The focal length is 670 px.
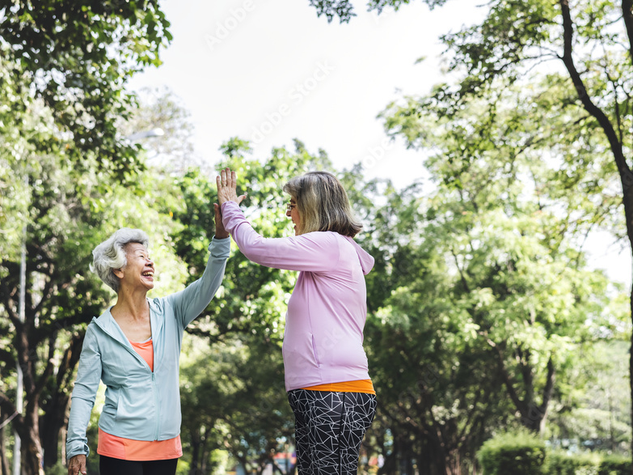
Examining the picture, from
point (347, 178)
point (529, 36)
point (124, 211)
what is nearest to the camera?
point (529, 36)

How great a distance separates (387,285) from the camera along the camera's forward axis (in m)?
21.3

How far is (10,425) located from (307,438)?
27.3 m

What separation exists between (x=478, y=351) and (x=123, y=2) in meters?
18.0

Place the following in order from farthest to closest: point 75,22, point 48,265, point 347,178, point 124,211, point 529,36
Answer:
1. point 347,178
2. point 48,265
3. point 124,211
4. point 529,36
5. point 75,22

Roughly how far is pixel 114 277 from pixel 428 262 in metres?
17.6

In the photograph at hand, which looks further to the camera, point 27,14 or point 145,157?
point 145,157

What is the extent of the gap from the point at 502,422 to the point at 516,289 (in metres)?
8.75

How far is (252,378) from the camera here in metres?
24.8

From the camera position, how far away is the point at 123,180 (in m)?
8.68

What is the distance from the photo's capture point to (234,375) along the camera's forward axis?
84.2 ft

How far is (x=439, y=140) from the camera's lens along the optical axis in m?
18.7

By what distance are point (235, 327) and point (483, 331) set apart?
302 inches

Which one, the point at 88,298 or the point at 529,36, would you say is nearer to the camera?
the point at 529,36

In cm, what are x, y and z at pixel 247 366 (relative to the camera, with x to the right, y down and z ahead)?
(-257, 484, 2500)

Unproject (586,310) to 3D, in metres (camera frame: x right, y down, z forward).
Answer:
(8.24, 2.22, 20.12)

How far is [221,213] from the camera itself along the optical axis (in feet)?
9.88

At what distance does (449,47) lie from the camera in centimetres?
920

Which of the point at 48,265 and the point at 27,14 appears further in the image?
the point at 48,265

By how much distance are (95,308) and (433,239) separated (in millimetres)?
9575

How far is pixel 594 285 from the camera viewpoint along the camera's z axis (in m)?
19.7

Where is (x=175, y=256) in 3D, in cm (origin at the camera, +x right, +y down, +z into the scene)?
(-319, 42, 1514)

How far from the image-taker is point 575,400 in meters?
26.6
